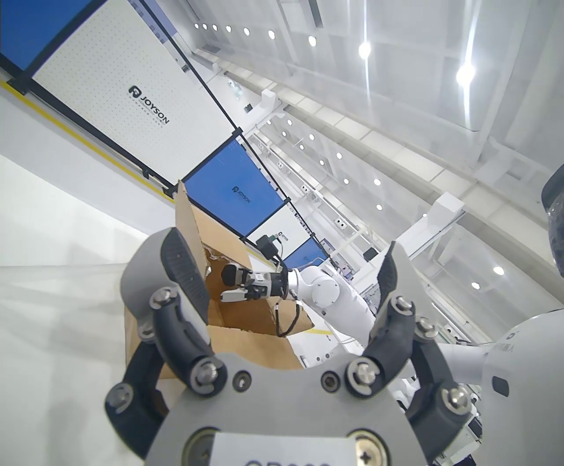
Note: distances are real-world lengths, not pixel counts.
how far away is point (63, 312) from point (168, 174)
around 2.47 m
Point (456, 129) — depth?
around 4.16 m
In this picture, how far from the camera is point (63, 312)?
around 0.31 m
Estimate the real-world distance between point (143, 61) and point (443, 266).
around 8.28 m
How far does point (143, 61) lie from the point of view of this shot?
around 1.67 m
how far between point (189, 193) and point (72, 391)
around 2.73 m
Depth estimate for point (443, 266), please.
around 6.54 m
